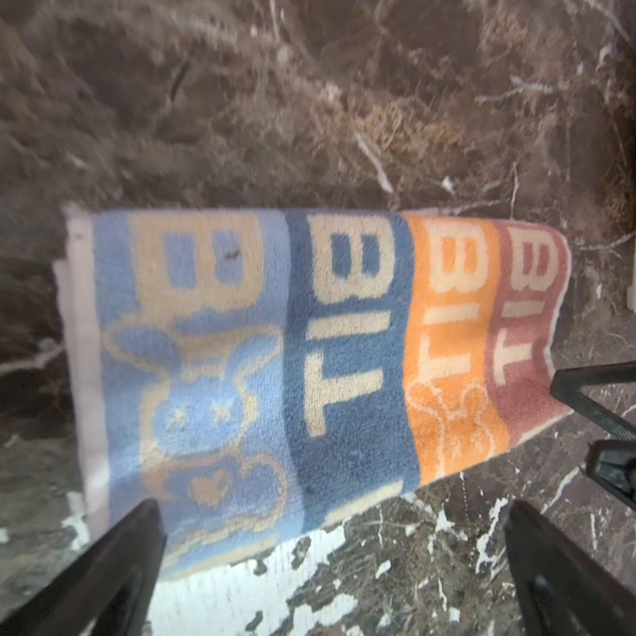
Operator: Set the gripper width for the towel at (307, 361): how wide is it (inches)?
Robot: Around 4.8 inches.
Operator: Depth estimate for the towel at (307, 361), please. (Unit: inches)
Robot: Around 5.8 inches.
